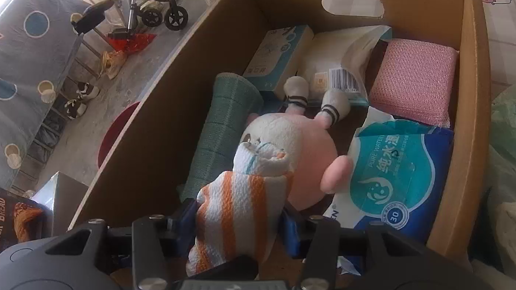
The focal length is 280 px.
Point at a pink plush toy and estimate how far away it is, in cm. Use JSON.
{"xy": [320, 172], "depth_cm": 20.0}
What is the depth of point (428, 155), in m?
0.172
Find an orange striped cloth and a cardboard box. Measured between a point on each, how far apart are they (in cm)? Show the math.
Orange striped cloth: at (239, 213), depth ≈ 11.0 cm
Cardboard box: at (277, 56), depth ≈ 32.8 cm
Difference in the image plane ≈ 14.5 cm
Depth difference = 32.8 - 11.0 = 21.8 cm
Total distance = sqrt(difference in the image plane^2 + depth difference^2) = sqrt(14.5^2 + 21.8^2) = 26.2 cm
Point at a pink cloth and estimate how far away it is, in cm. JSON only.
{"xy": [412, 85], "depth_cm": 21.7}
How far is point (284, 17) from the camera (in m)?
0.348
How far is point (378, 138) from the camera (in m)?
0.200
